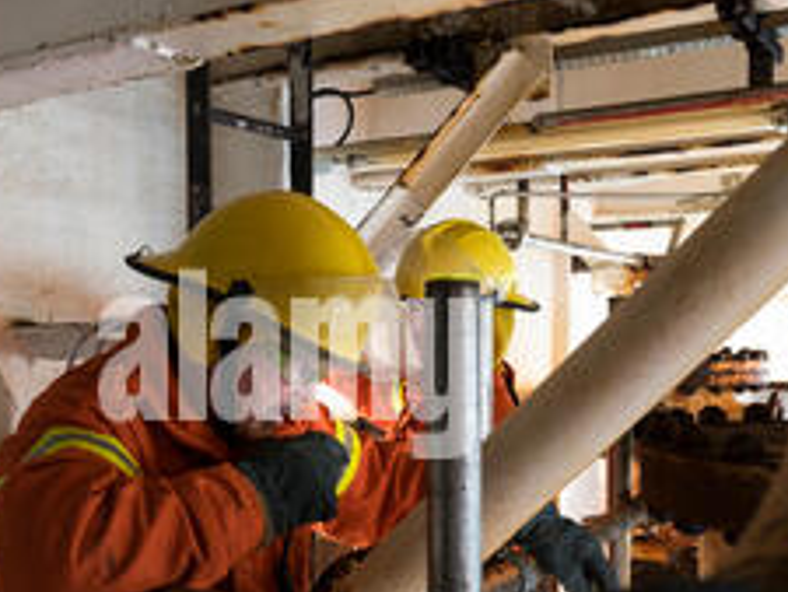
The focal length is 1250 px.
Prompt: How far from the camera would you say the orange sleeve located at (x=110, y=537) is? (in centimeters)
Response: 144.7 centimeters

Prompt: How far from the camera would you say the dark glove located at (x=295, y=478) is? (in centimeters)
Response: 157.2 centimeters

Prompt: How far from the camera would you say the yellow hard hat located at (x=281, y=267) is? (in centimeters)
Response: 160.5 centimeters

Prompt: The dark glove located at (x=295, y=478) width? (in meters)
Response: 0.122 meters

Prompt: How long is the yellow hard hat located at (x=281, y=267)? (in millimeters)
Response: 332 millimeters

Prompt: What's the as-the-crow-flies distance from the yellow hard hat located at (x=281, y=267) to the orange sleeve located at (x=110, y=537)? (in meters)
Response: 0.415 meters

